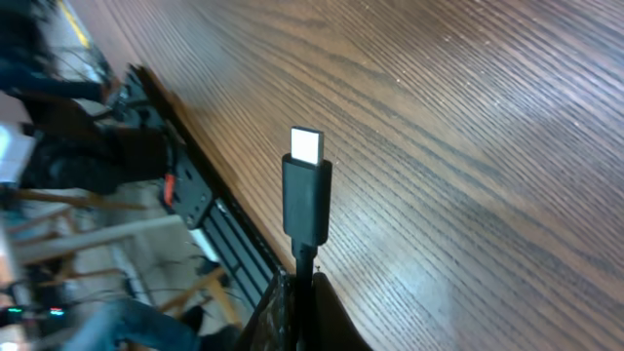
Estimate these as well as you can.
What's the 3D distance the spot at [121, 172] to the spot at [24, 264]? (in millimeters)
Approx. 1635 mm
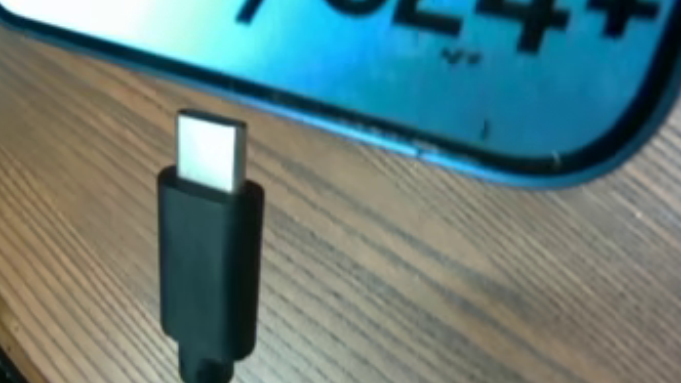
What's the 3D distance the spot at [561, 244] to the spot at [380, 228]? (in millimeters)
Approx. 64 mm
